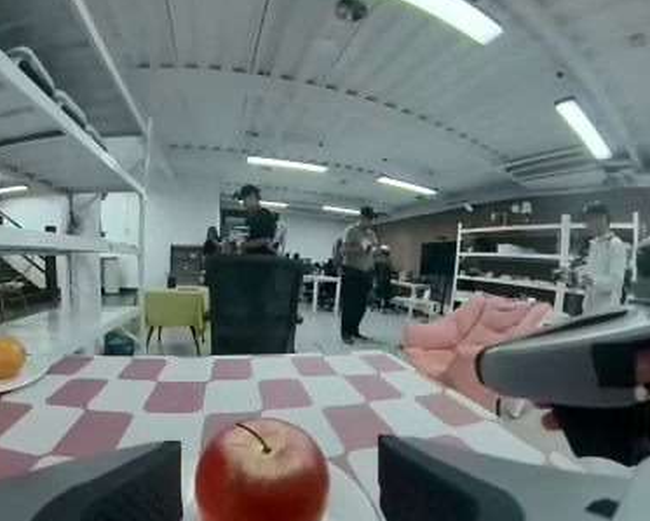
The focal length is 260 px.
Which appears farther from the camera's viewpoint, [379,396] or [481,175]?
[481,175]

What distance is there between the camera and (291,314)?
4.433 ft

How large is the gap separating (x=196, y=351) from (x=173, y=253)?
8.458 ft

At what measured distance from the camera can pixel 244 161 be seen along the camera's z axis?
14.593ft

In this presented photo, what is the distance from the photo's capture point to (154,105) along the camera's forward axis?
2.714 metres

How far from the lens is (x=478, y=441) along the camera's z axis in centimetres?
22.7

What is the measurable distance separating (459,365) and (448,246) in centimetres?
474.1

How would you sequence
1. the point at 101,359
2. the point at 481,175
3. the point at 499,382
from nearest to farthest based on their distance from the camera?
1. the point at 499,382
2. the point at 101,359
3. the point at 481,175

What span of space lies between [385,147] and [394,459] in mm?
4622

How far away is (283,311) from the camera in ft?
4.373

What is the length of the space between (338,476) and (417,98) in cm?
358.1

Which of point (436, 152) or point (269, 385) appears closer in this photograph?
point (269, 385)

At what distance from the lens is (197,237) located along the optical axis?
4.622 metres

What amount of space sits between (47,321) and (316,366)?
1.457 m

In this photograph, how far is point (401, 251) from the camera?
5.918 m

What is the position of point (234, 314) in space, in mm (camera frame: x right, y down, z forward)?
(-456, 264, 1251)

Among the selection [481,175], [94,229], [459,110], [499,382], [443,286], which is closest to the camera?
[499,382]

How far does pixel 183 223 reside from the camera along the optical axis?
450.0 centimetres

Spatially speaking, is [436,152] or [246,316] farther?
[436,152]

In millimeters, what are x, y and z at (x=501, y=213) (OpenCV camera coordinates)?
(3422, -1025, 4857)

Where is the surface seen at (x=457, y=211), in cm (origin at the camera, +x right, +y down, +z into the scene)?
(283.5, -111.2, 557.5)

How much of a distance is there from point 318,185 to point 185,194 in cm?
251.4

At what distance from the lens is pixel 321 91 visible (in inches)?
109.24
